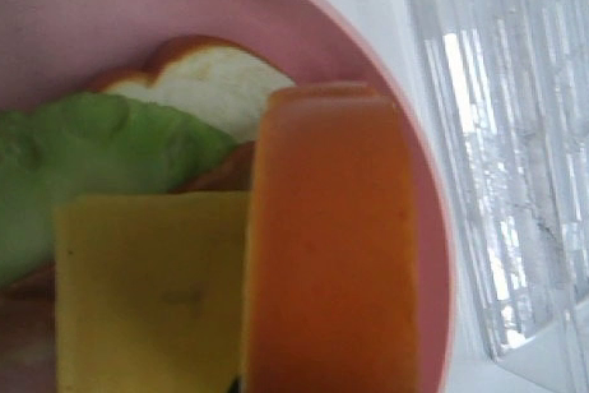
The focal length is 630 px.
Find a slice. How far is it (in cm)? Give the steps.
Pixel: (329, 319)
Edge pixels: (244, 334), (416, 334)
Apparent size = 416 - 244 = 172 px
Real size ~ 1.9 cm
Distance from the camera = focal length * real size / apparent size = 630 * 1.9 / 172 = 7.0 cm
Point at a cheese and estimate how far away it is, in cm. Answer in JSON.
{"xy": [148, 264], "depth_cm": 15.3}
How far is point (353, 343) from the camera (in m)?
0.068
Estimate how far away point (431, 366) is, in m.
0.225
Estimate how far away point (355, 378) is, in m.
0.068
